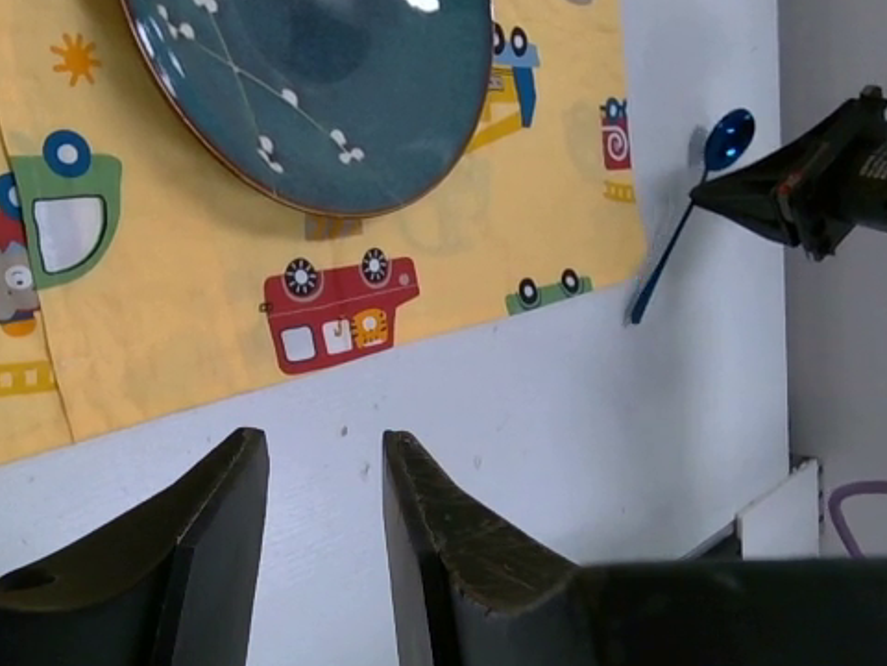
Input: Which direction and how far sideways to align the fingertips with the dark teal plate at column 309, row 39? Reply in plain English.
Output: Something like 0.012 metres left.
Input: What advance is still needed to bring the fingertips level with the yellow car-print placemat at column 180, row 280? Reply in plain English.
Output: Roughly 0.147 metres ahead of the tips.
Input: which way to nudge the arm for the yellow car-print placemat at column 180, row 280, left or right
Reply in plain English.
Output: From what I can see, left.
Input: After a 0.38 metres push forward along its pointing axis, is the end effector still shy of the dark teal plate at column 309, row 39? (Y/N)
Output: N
